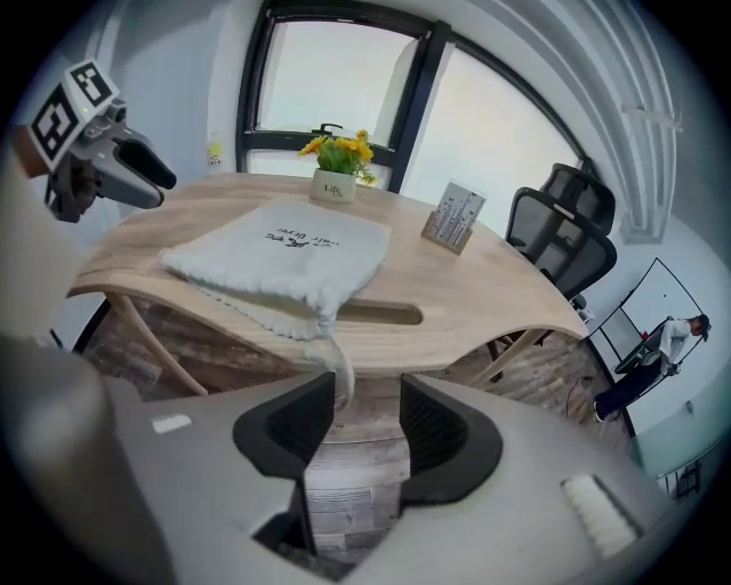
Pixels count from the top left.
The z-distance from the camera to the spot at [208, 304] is 141 millimetres.
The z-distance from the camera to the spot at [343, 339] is 154 millimetres.
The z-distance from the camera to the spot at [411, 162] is 866 millimetres.
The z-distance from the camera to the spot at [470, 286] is 273 millimetres.
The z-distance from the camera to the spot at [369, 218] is 392 millimetres.
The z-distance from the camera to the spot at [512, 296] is 290 millimetres.
